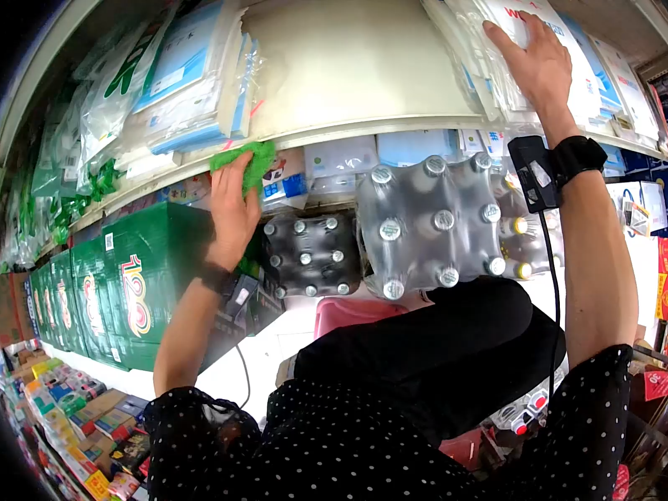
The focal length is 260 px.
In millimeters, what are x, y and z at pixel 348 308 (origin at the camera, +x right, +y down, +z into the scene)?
(44, 179, 778)

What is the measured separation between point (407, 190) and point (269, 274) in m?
0.493

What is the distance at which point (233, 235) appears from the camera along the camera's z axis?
0.333 metres

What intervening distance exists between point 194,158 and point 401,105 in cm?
33.0

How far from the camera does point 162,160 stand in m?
0.319

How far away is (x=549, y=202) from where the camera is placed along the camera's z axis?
157 mm

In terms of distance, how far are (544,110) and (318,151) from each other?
0.514 m

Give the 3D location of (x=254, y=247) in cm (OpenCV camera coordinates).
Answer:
(-21.2, -0.8, 66.2)

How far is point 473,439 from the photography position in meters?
0.527

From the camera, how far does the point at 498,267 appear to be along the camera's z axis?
0.955 feet

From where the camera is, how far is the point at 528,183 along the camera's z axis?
0.170 meters

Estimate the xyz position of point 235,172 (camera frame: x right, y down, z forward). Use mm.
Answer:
(-133, -103, 316)

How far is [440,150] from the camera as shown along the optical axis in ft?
1.981

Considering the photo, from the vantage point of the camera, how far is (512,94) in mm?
191

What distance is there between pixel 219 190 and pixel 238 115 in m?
0.111

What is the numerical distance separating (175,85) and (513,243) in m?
0.553

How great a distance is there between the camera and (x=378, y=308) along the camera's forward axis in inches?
30.77

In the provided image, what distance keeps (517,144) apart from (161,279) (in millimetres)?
485
